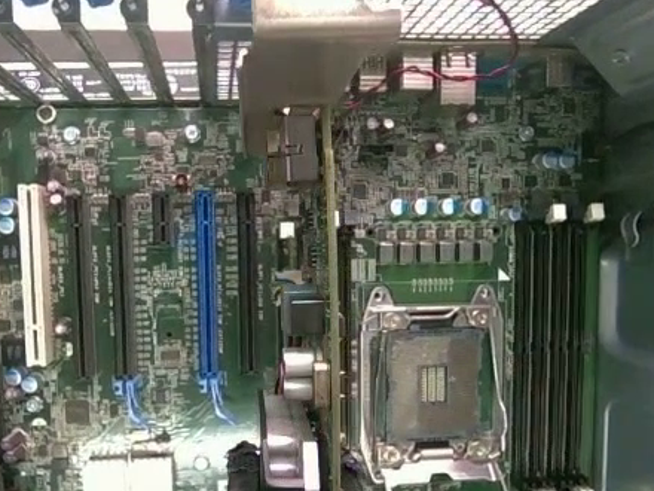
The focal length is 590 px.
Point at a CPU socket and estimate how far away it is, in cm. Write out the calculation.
Location: (430, 395)
Opposite edges: (426, 305), (428, 477)
Span in the image = √((428 − 426)² + (477 − 305)²) = 172 px
Actual span ≈ 8.8 cm
Distance = focal length × actual span / span in the image = 590 × 8.8 / 172 = 30.2 cm
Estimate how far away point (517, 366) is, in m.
0.304
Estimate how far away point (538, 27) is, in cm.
24.1
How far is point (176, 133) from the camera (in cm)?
28.7
